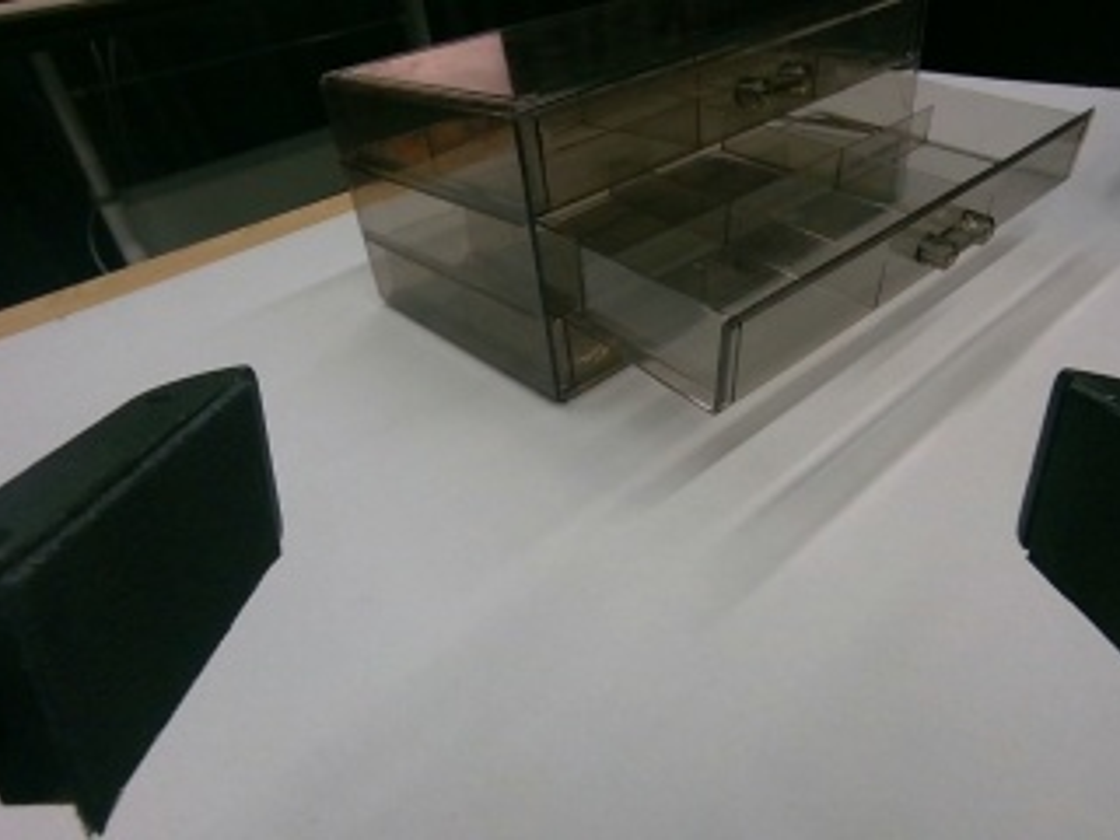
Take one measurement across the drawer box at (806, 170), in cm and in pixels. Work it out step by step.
Actual size ≈ 31.5 cm
Edges: (376, 276), (1056, 110)
Size in pixels = √((1056 - 376)² + (276 - 110)²) = 700 px
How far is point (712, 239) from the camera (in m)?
0.301
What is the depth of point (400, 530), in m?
0.234
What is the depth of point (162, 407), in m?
0.079
